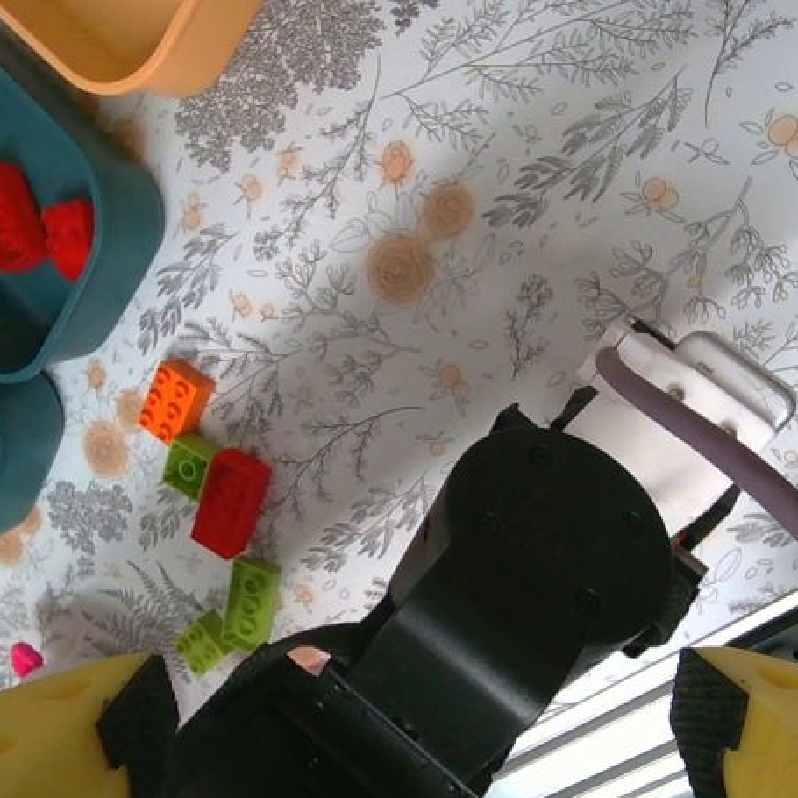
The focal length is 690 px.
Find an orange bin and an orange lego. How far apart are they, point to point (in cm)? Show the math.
Orange bin: at (113, 48), depth ≈ 40.4 cm
Orange lego: at (178, 395), depth ≈ 42.7 cm
Gap across the image ≈ 20.9 cm
Depth gap = 42.7 − 40.4 = 2.3 cm
Straight-line distance = √(gap across the image² + depth gap²) = √(20.9² + 2.3²) = 21.0 cm
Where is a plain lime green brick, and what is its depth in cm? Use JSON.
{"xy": [253, 597], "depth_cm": 45.0}
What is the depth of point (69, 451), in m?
0.501
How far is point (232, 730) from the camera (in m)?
0.178
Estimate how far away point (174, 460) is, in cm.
44.0
